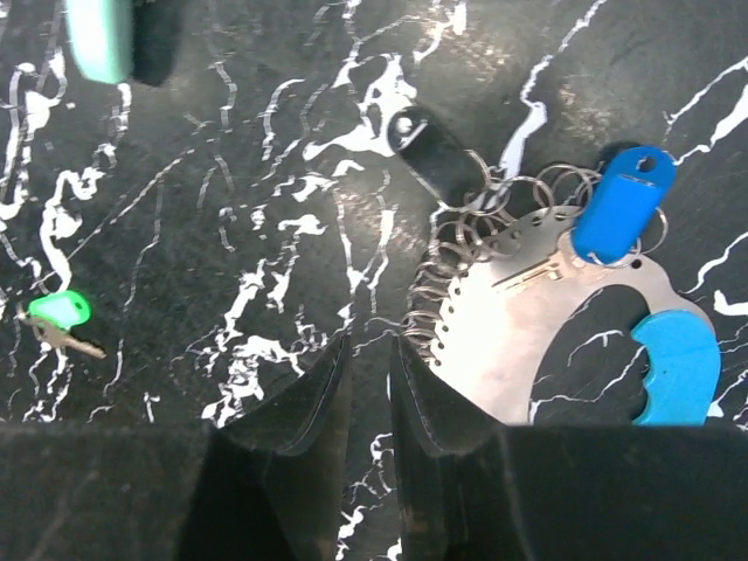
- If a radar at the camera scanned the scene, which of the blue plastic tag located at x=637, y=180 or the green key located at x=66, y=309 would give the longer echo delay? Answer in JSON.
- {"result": "the green key"}
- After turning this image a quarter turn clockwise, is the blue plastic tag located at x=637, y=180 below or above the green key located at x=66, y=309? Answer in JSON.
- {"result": "below"}
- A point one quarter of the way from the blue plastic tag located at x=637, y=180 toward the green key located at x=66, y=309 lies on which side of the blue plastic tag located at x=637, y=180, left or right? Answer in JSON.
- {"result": "left"}
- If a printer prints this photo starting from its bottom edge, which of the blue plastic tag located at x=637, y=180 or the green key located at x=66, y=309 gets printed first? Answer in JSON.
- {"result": "the green key"}
